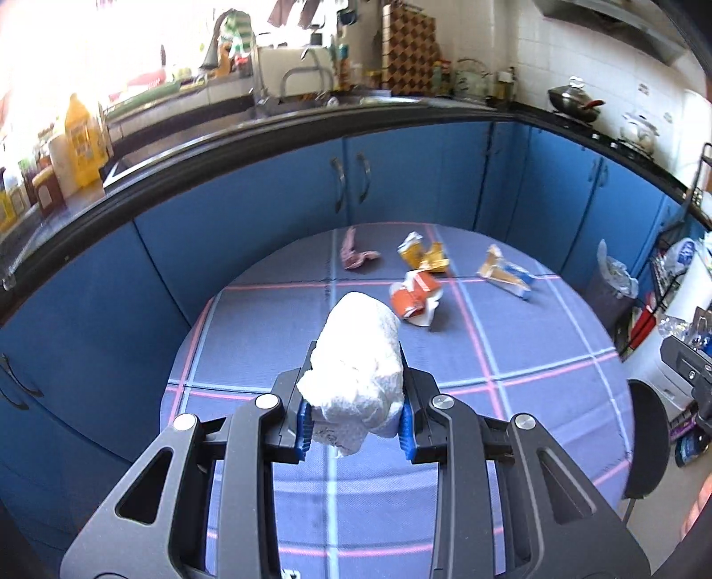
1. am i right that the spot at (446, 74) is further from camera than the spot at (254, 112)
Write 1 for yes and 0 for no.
1
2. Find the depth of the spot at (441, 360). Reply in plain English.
The range from the camera to the spot at (441, 360) is 27.5 cm.
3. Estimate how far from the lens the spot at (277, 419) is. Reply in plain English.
In camera coordinates, the spot at (277, 419) has a depth of 7.3 cm.
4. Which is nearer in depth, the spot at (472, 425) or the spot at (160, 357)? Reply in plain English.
The spot at (472, 425) and the spot at (160, 357) differ in depth, and the closer of them is the spot at (472, 425).
